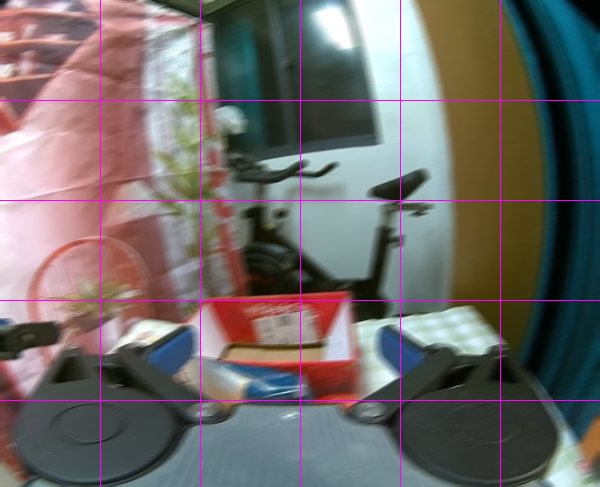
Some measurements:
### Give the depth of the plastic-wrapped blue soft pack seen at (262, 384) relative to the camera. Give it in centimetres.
29.7 centimeters

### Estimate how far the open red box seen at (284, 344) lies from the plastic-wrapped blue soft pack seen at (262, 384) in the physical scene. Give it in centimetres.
29.6 centimeters

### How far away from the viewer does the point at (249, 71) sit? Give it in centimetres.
157.8 centimeters

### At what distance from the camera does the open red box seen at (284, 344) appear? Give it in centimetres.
58.9 centimeters

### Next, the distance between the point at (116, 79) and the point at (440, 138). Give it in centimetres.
130.2 centimeters

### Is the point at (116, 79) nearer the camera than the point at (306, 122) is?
yes

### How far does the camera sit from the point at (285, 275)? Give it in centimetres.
129.4 centimeters

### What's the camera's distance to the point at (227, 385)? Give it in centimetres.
30.0 centimeters

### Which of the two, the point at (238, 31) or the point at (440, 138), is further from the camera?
the point at (238, 31)

